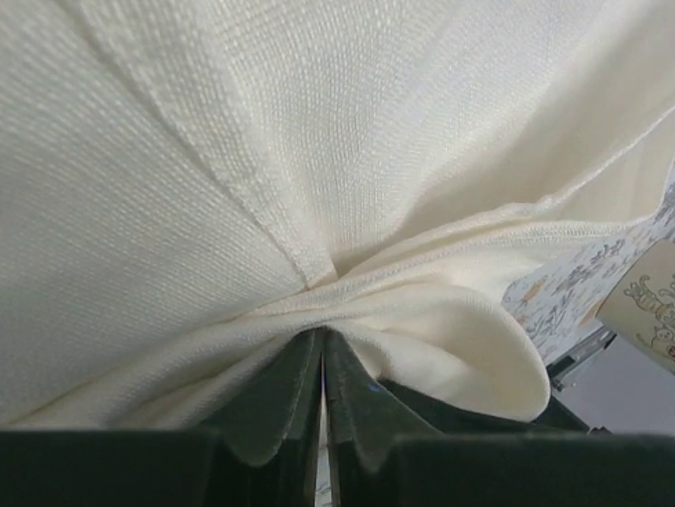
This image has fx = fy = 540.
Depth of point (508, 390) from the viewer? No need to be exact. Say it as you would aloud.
Twenty-two centimetres.
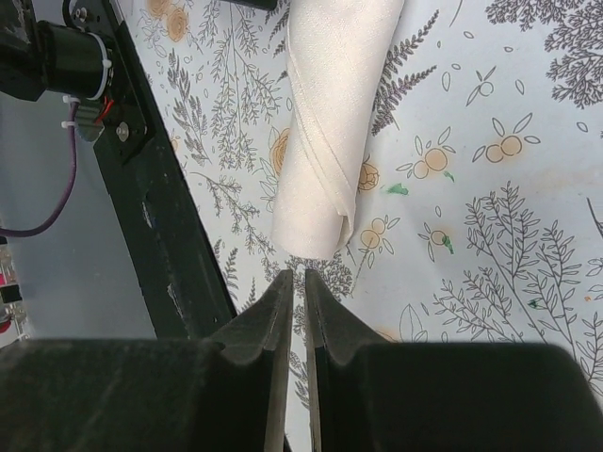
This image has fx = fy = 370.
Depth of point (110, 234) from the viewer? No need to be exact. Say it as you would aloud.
Forty-three centimetres.
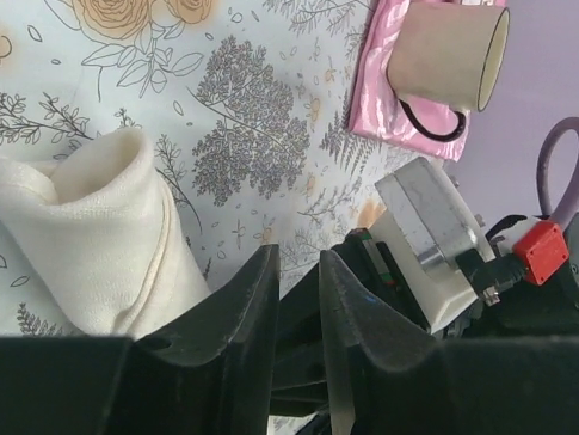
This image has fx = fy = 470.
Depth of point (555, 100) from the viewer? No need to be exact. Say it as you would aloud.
Seventy-five centimetres.
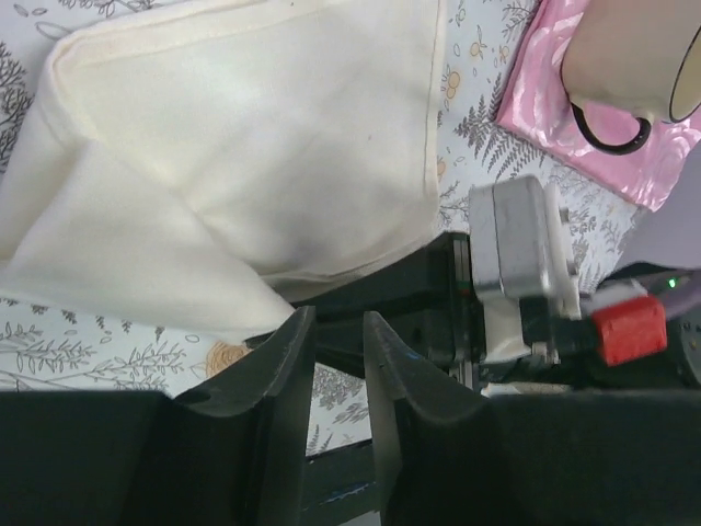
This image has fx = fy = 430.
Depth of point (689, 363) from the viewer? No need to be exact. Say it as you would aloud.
Sixteen centimetres.
